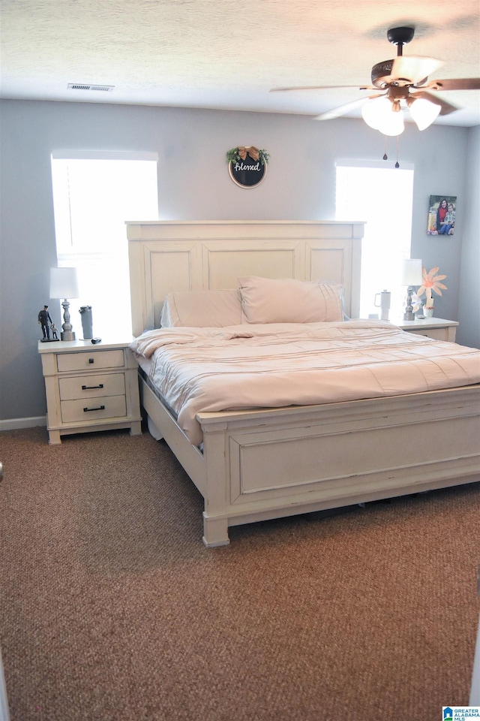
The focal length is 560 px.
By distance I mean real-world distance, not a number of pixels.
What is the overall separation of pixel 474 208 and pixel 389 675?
450 centimetres

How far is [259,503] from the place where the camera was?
8.23 feet

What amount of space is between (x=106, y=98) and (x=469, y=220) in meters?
3.39

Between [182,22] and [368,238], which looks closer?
[182,22]

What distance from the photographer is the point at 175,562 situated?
92.7 inches

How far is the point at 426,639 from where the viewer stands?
1871mm

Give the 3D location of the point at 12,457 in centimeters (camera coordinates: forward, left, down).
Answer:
(358, 146, 62)

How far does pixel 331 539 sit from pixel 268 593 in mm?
498

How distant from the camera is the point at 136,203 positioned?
4.30 meters

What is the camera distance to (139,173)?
14.0 ft

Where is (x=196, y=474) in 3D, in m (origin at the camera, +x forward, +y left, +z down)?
(2.59, 0.20, 0.53)

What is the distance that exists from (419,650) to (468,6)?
8.61ft

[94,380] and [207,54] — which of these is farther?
[94,380]

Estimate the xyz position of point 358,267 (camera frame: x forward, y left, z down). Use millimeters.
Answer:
(4695, -997, -782)

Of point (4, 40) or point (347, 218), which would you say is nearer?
point (4, 40)

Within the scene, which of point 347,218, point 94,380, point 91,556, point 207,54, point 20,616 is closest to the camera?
point 20,616

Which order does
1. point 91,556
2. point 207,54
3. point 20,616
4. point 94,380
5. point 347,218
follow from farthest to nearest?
point 347,218 → point 94,380 → point 207,54 → point 91,556 → point 20,616

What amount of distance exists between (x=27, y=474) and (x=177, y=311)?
149 cm

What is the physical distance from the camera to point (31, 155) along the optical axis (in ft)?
13.0

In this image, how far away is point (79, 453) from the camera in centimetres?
366

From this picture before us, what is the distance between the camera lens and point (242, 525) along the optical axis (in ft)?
8.69

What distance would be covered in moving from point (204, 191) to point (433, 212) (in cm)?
218

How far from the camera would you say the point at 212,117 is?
14.2 feet
